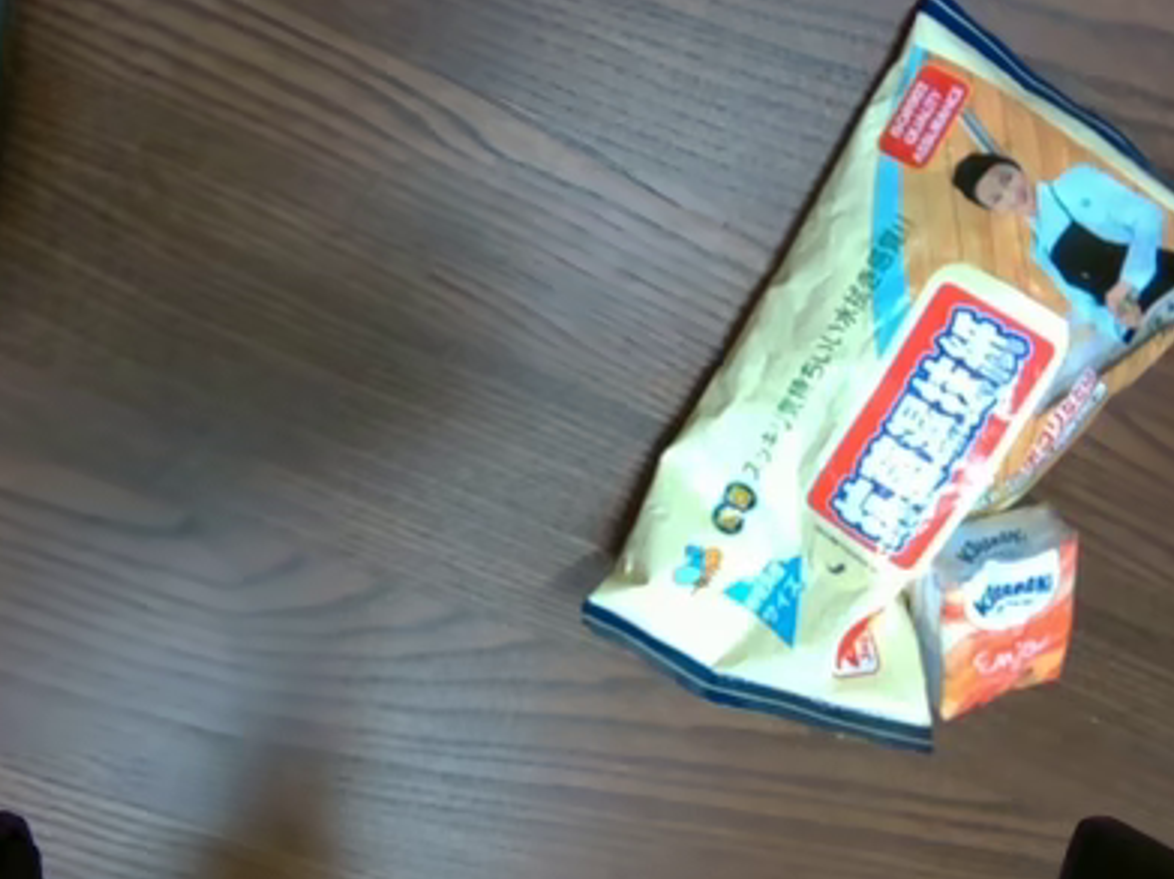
Prompt: After applying np.flipud to the image, which would appear higher, the small packet at (995, 592) or the foil snack pouch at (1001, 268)?
Response: the small packet

Prompt: Rotate this image 180 degrees: would the foil snack pouch then appear lower than the small packet at (995, 592)?
Response: yes

